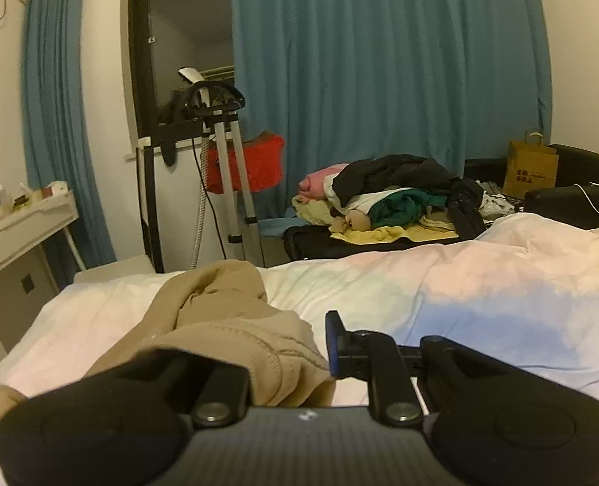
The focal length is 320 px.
Of the spot at pixel (180,229) and the spot at pixel (320,229), the one nearer the lens is the spot at pixel (320,229).
Going straight from the spot at pixel (138,153) to the spot at pixel (143,2) covers 1.16 m.
The distance between the lens and the spot at pixel (138,153) is 1.18 m.
Of the spot at pixel (357,244) and the spot at pixel (143,2), the one in front from the camera's view is the spot at pixel (357,244).
From the viewpoint of this photo, the spot at pixel (377,139) is 1.49 m away.
The spot at pixel (53,192) appears at a camera distance of 1.37 m.
The distance separating the spot at pixel (357,244) and the spot at pixel (377,139) is roughly 0.67 m.
